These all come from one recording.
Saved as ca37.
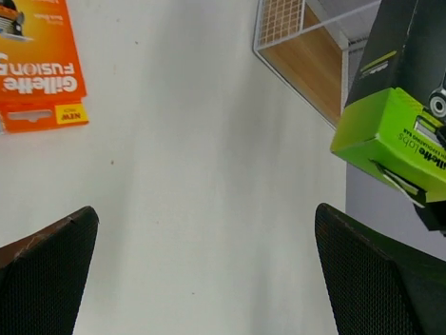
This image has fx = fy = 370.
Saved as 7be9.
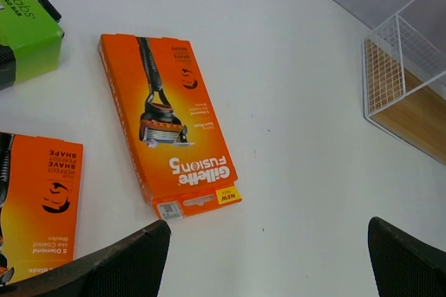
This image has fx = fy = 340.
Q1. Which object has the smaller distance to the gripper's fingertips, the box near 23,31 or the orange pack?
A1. The orange pack.

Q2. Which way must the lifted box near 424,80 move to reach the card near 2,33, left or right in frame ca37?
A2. Left.

